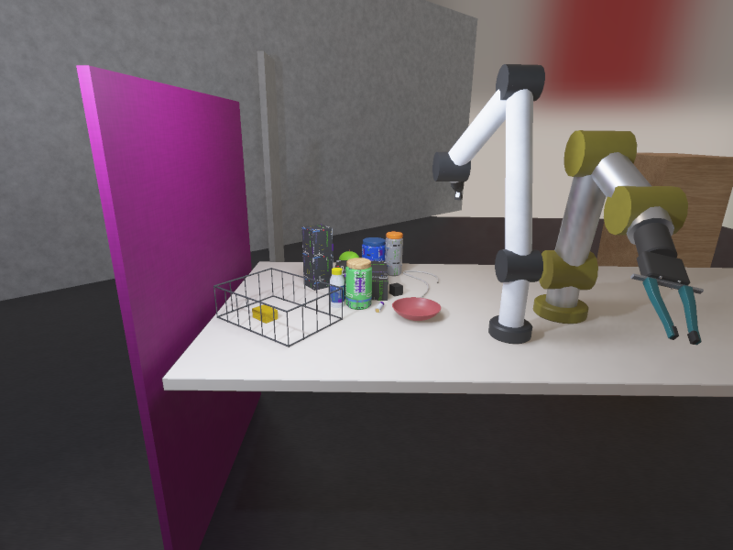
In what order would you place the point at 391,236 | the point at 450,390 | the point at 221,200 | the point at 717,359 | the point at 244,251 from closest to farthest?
the point at 450,390, the point at 717,359, the point at 221,200, the point at 391,236, the point at 244,251

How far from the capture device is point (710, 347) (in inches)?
40.15

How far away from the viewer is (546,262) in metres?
1.153

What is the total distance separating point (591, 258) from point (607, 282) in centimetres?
42.6

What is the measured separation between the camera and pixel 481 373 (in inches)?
35.29

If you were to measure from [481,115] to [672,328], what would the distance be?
624 mm

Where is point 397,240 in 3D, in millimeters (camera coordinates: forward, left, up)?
(1452, -104, 117)

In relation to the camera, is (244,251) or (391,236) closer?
(391,236)

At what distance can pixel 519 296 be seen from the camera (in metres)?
1.004

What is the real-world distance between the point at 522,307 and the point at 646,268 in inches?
10.95

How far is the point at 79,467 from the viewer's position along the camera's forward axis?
4.702 ft

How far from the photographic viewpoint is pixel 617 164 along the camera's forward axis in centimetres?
94.1

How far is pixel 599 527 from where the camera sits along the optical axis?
1239 millimetres

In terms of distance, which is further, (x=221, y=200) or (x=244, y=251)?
(x=244, y=251)

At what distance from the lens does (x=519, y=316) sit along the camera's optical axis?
1022 millimetres

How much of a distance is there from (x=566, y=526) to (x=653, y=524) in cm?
25.9

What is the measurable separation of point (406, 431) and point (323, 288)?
0.674 metres

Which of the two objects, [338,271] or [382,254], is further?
[382,254]

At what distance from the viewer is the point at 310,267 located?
134.4cm

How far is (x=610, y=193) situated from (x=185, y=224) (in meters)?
0.990

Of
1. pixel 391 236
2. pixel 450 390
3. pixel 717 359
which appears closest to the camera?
pixel 450 390

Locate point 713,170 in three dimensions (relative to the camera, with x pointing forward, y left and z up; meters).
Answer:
(2.232, -1.809, 0.542)

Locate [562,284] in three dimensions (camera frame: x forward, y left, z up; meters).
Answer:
(1.125, -0.514, -0.025)
